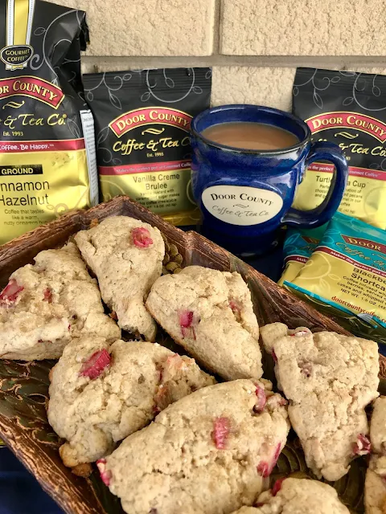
> The foil coffee packet at 148,136 is how far from the camera (mm)? Roughly is fine.
568mm
> What distance is the scone at 113,392 from the camera at (mm)? Roughly is fine.
424mm
> Which is more close to camera, the blue ceramic coffee mug or pixel 162,197?
the blue ceramic coffee mug
> Give me the range from the camera to the mug handle. I need it in mm. Roughly is fine.
545mm
> Give me the range from the camera to the coffee mug logo. I need it in mm. Roughly is fine.
528mm
> Let me know the depth of pixel 19,123. I need it in mm. Roughly is fine.
526mm
> Does the gap between the lens and pixel 78,126 exceed 230mm?
yes
> depth from camera for pixel 112,167
I need it in mm. Roughly is fine.
573mm
